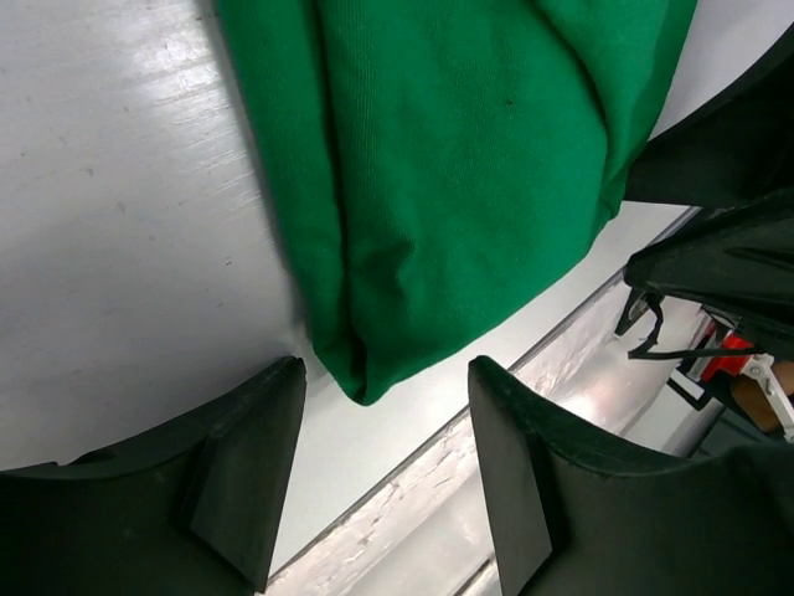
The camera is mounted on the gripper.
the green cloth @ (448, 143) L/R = right
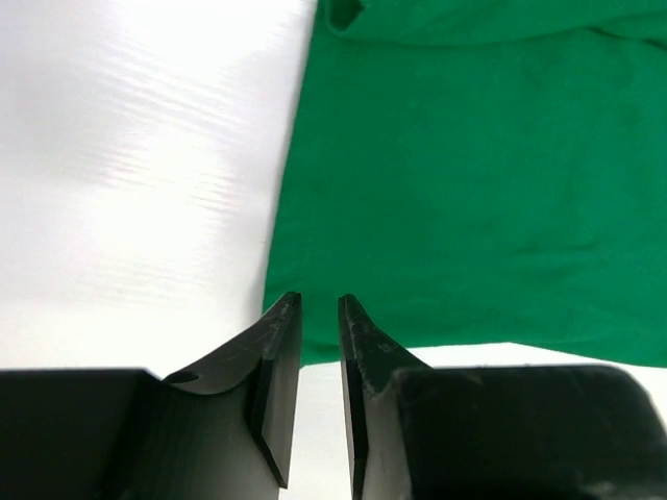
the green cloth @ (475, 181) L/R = right
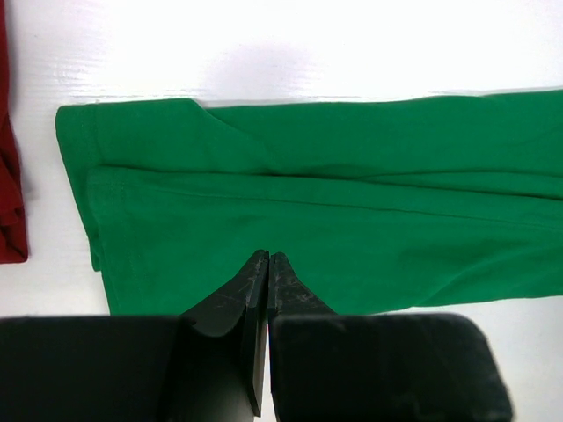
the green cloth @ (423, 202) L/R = right
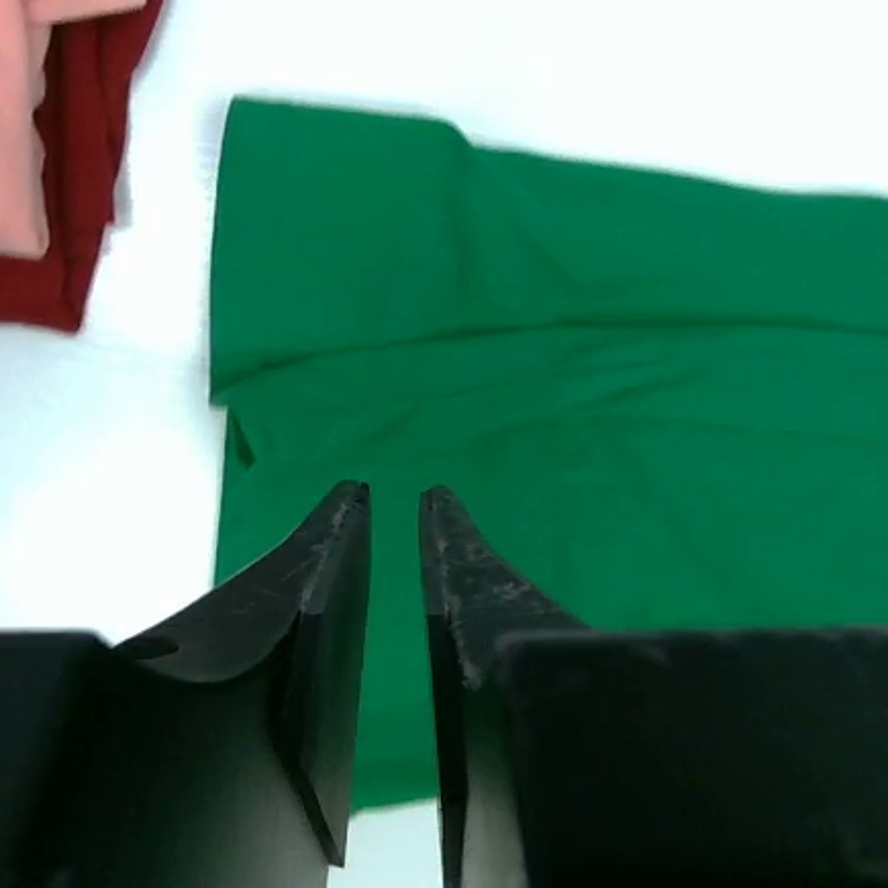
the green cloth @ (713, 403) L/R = right
